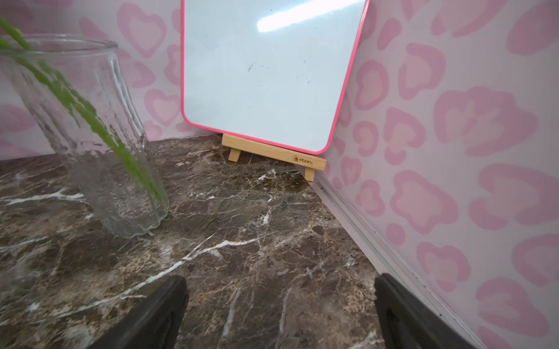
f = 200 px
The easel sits 28.7 centimeters from the gripper's fingertips.
